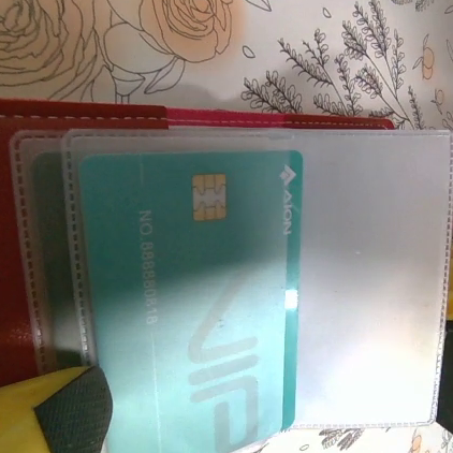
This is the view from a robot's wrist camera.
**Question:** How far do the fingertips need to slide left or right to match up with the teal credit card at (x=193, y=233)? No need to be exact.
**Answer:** Left: 1 inch.

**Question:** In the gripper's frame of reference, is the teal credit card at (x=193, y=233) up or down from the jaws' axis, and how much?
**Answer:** Shift 3.0 cm up.

